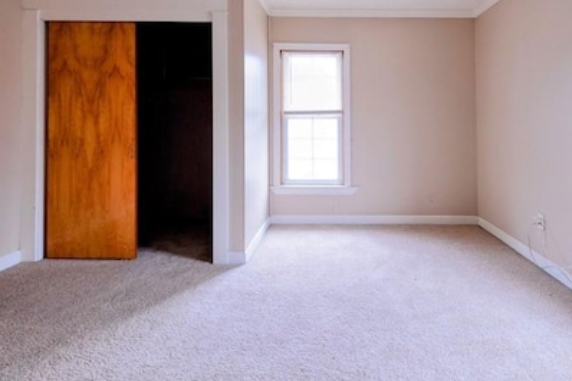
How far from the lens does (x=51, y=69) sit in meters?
2.95

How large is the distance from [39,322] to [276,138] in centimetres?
270

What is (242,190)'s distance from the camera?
2989mm

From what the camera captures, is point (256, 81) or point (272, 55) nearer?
point (256, 81)

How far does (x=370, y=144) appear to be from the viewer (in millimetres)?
4091

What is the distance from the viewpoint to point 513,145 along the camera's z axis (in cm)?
321

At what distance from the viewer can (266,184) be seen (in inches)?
158

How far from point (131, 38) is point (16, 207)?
64.5 inches

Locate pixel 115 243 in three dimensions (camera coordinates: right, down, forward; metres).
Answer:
(-1.42, 0.43, 3.11)

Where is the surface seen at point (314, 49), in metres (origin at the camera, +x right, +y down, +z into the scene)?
(0.32, -1.61, 3.94)

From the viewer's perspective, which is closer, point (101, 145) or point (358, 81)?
point (101, 145)

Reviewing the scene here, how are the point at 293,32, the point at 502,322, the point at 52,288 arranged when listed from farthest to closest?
1. the point at 293,32
2. the point at 52,288
3. the point at 502,322

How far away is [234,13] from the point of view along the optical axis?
281 cm

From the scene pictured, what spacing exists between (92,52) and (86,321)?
6.85 feet

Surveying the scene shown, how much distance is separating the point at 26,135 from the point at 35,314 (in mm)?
1496

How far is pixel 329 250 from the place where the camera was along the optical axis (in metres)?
3.31

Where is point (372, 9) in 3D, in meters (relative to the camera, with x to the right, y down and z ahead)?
(0.96, -2.01, 3.78)

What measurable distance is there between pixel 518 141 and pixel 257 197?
7.96 ft

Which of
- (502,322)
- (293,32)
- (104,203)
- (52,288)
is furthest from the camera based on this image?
(293,32)

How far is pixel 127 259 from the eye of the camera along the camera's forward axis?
3117 mm

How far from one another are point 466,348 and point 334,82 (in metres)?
3.03

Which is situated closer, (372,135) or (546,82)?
(546,82)

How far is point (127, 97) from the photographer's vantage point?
2.95 m
